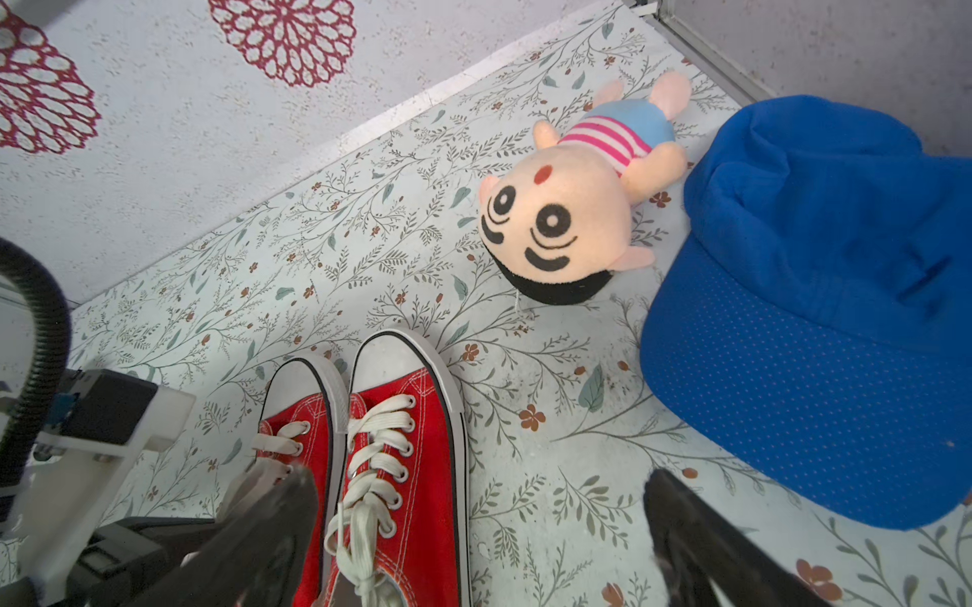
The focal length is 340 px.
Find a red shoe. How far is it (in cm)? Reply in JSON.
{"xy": [396, 527], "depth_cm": 19.5}
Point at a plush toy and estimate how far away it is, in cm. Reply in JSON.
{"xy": [555, 213], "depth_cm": 22.2}
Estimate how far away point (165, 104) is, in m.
0.492
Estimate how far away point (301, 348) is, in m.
0.385
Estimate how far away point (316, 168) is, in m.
0.580
